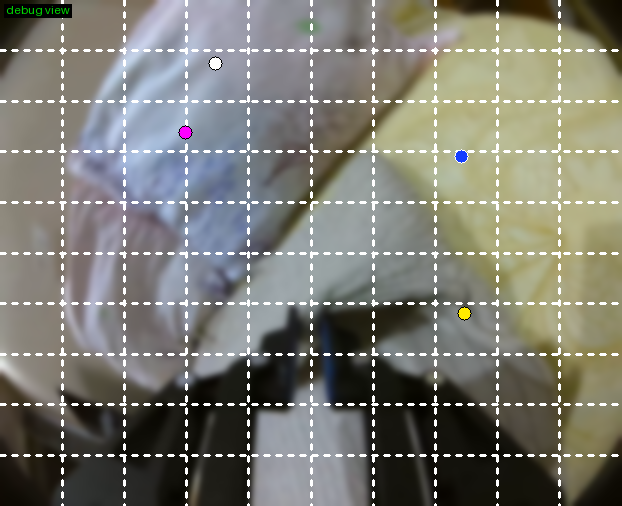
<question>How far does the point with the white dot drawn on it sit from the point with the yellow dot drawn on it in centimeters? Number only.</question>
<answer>28.2</answer>
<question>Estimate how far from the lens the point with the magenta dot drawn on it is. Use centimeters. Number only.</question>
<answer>20.2</answer>
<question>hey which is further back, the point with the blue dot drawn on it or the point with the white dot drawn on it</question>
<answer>point with the white dot drawn on it</answer>
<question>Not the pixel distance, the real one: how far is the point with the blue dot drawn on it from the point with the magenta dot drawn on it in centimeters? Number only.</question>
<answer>25.6</answer>
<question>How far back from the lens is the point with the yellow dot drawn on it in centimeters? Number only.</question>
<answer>9.5</answer>
